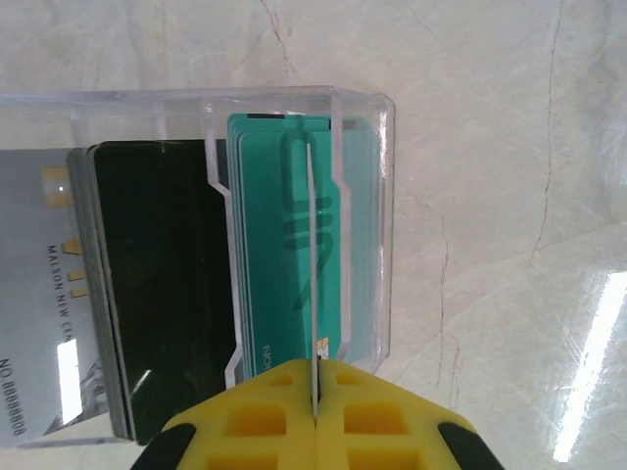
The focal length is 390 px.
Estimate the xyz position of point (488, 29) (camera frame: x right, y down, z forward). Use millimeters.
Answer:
(61, -70, 130)

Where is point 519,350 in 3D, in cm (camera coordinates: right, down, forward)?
(8.6, 4.6, 15.5)

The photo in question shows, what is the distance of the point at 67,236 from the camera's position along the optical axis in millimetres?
110

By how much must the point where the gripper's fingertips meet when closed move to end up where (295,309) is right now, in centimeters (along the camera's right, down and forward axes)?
(-0.6, -1.2, 2.9)

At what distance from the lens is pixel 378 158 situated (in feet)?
0.466

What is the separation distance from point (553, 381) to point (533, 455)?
3.7 cm

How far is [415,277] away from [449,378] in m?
0.047

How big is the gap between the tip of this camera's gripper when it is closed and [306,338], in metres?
0.033

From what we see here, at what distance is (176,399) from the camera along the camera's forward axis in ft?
0.374

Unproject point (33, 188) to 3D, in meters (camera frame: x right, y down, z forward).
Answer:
(-0.075, -0.013, 0.104)

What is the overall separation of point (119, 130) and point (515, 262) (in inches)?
6.48

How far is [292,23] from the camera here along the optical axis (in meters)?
0.137

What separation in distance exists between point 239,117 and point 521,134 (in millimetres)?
101

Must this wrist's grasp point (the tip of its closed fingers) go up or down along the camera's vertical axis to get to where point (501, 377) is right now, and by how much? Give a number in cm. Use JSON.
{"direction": "down", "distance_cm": 2.4}

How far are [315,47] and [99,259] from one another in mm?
101

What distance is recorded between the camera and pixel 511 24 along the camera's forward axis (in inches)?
5.06

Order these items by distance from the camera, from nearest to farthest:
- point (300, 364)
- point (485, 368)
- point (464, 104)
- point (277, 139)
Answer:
point (300, 364) < point (277, 139) < point (464, 104) < point (485, 368)

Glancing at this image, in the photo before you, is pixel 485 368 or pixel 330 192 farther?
pixel 485 368

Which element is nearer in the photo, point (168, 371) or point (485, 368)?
point (168, 371)

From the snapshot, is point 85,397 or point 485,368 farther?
point 485,368

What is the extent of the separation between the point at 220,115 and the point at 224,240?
0.118 feet

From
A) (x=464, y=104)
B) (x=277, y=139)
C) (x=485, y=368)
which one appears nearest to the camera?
(x=277, y=139)

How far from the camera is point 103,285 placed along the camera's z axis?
10.0 cm

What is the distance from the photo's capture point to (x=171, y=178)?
103 millimetres

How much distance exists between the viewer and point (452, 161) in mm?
141

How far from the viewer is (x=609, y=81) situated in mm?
129

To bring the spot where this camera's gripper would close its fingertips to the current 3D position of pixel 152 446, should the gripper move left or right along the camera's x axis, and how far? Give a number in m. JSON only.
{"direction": "left", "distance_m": 0.025}
